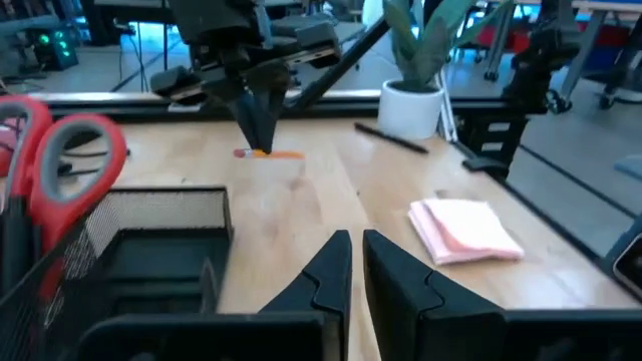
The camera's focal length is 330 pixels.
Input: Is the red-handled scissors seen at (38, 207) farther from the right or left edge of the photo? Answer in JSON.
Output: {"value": "right"}
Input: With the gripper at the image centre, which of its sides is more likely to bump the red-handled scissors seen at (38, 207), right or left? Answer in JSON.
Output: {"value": "left"}
